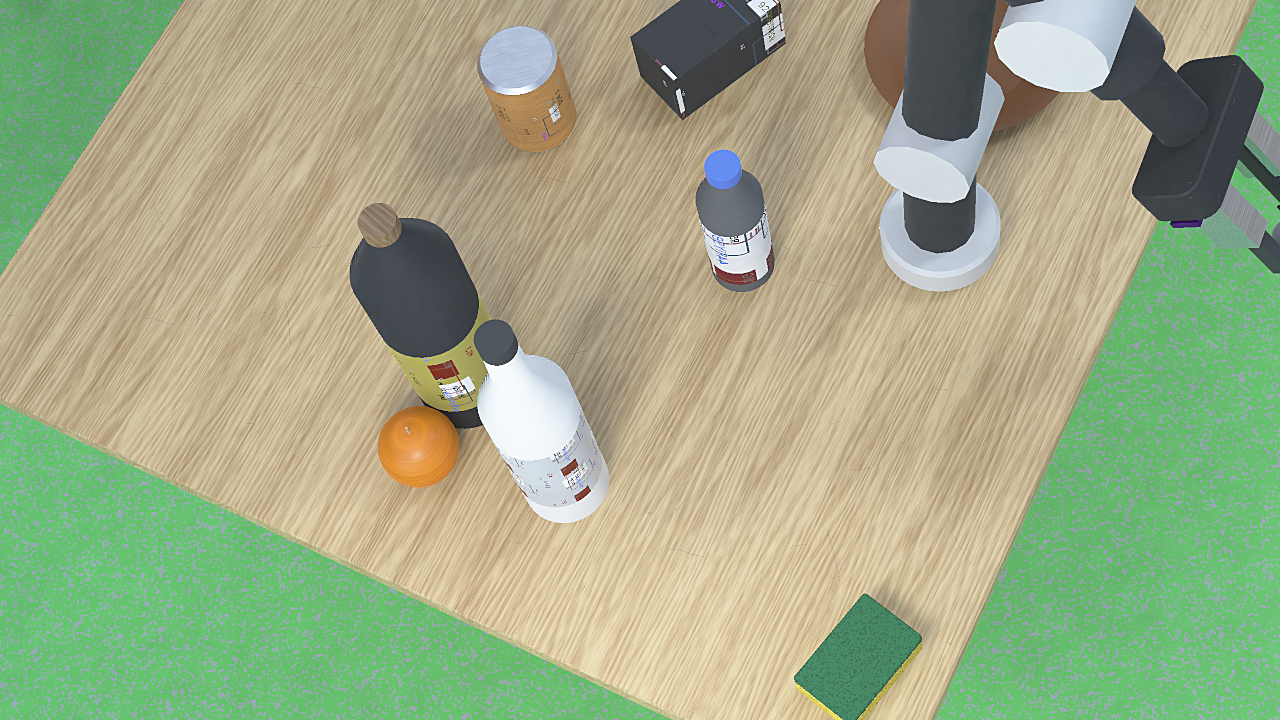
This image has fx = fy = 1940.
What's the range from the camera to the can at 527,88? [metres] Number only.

1.74

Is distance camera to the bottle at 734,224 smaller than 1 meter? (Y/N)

N

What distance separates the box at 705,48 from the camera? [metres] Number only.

1.77

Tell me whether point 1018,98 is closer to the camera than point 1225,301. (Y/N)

Y

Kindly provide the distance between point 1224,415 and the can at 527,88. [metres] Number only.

1.09

